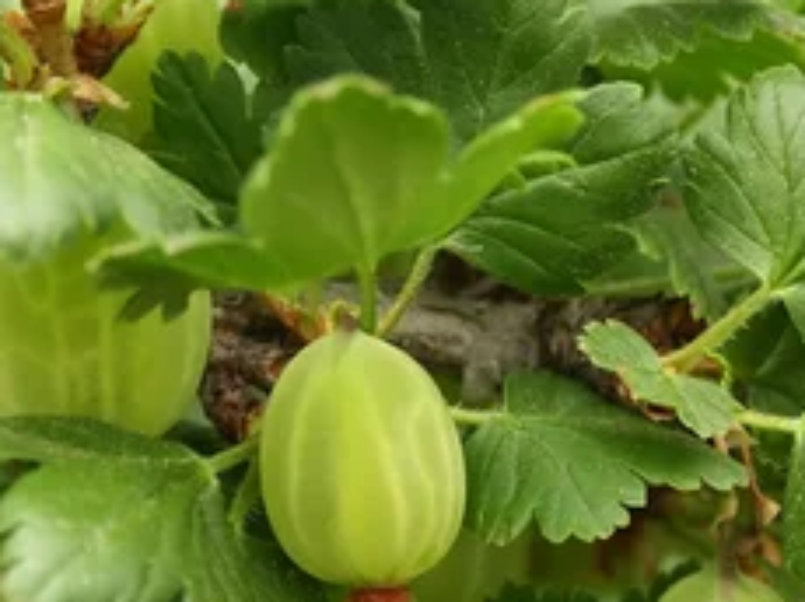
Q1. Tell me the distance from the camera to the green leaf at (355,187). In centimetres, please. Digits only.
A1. 25.1

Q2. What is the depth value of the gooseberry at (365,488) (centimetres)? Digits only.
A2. 26.2

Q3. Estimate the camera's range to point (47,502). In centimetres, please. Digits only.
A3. 25.7

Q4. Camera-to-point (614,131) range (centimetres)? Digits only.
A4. 28.4

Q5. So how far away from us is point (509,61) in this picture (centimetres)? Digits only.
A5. 28.3

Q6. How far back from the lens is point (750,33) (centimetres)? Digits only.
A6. 29.5

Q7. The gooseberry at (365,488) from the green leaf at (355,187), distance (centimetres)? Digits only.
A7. 2.4

